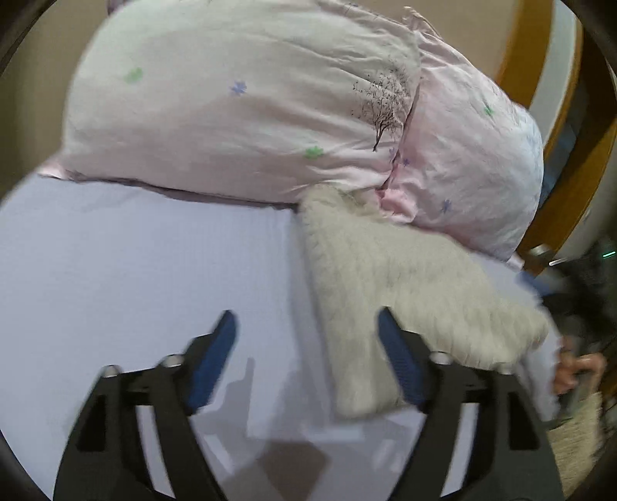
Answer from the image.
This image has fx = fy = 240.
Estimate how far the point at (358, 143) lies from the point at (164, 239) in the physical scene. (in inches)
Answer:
approx 10.6in
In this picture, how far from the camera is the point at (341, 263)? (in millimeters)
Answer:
The camera is 188mm from the point at (341, 263).
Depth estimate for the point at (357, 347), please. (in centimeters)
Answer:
The camera is 14.4cm from the point at (357, 347).
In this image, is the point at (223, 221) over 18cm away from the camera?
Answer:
Yes
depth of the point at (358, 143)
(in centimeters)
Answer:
29.7cm from the camera.
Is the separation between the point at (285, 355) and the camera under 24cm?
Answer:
Yes
